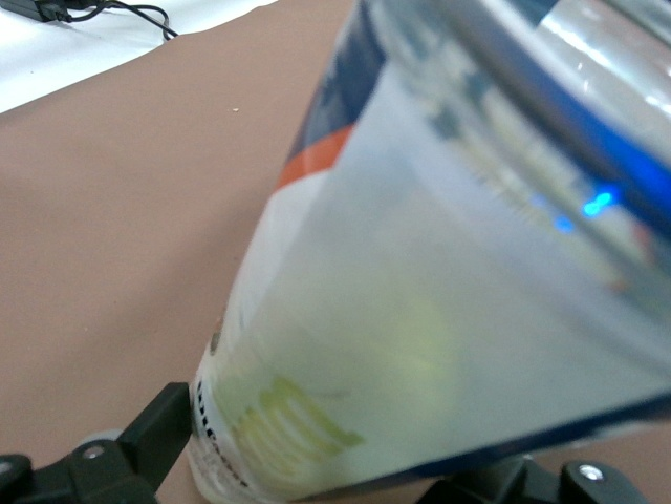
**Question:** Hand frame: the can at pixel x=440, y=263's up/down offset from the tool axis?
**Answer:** Up by 6.9 cm

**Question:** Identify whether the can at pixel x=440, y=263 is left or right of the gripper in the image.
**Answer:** Right

